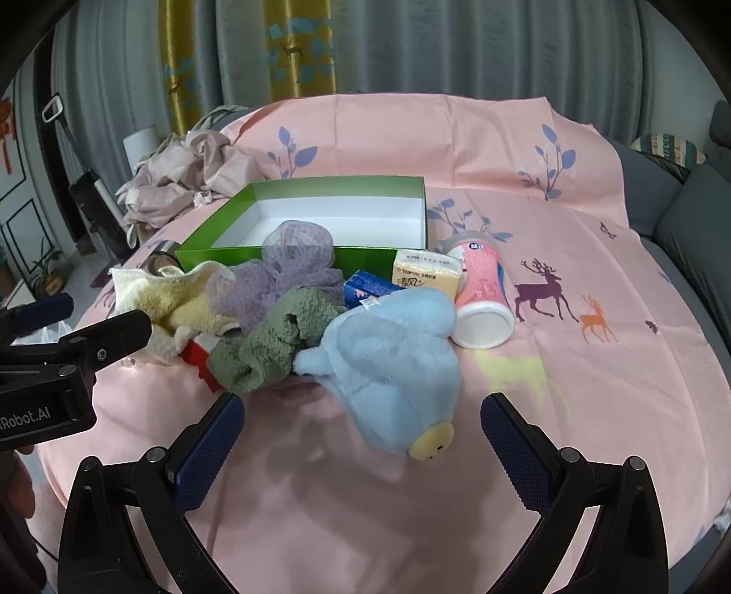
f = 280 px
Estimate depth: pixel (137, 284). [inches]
approx. 7.5 inches
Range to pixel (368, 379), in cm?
approx. 14.2 centimetres
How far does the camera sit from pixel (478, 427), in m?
approx. 0.177 metres
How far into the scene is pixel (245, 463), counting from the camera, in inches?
approx. 6.4 inches
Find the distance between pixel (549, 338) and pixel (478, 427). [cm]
approx. 12.1 centimetres
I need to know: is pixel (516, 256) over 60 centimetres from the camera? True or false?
false
